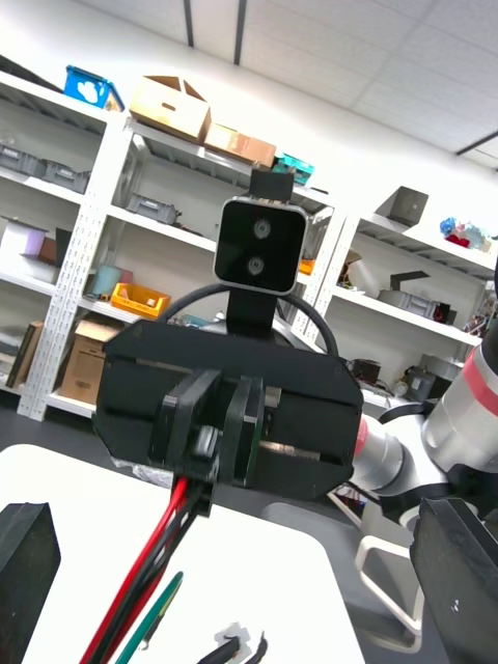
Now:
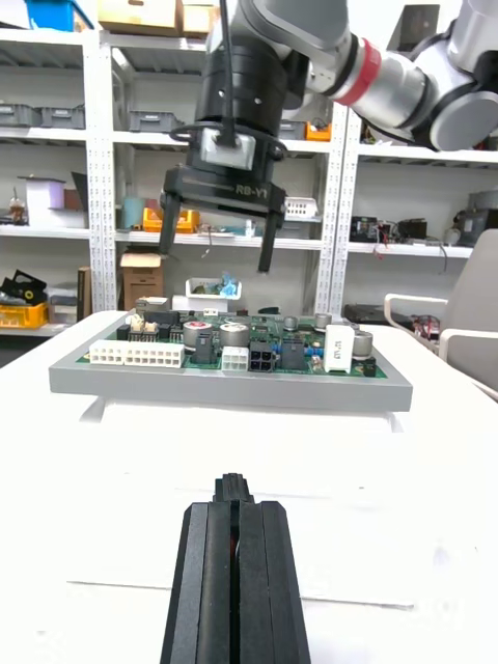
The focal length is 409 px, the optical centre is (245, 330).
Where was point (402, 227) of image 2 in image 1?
[357, 366]
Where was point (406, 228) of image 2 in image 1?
[360, 368]
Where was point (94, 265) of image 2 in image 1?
[49, 322]
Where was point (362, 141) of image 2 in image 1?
[339, 284]
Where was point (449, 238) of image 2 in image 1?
[397, 389]
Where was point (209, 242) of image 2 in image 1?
hidden
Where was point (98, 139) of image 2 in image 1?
[93, 207]
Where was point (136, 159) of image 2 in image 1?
[125, 230]
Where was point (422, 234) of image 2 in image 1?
[374, 378]
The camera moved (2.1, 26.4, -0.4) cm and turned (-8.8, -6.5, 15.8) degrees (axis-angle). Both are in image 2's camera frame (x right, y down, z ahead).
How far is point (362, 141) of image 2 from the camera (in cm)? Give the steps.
Same point in image 1: (339, 284)
Lens distortion: small
Without the rotation = (339, 284) rotated by (8.8, 6.5, -15.8) degrees = (367, 184)
Parallax in y = 184 − 141 = 43 px
Pixels from centre = 184 − 330 = -146 px
Depth = (focal length × move down − pixels from centre × move ahead) / parallax = (409 × 26.4 − (-146) × (-0.4)) / 43 = (10797.6 − 58.4) / 43 = 10739.2 / 43 = 249.7 cm
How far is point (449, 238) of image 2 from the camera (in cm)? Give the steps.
Same point in image 1: (397, 389)
Lens distortion: small
Without the rotation = (397, 389) rotated by (8.8, 6.5, -15.8) degrees = (454, 276)
Parallax in y = 276 − 238 = 38 px
Pixels from centre = 276 − 330 = -54 px
Depth = (focal length × move down − pixels from centre × move ahead) / parallax = (409 × 26.4 − (-54) × (-0.4)) / 38 = (10797.6 − 21.6) / 38 = 10776 / 38 = 283.6 cm
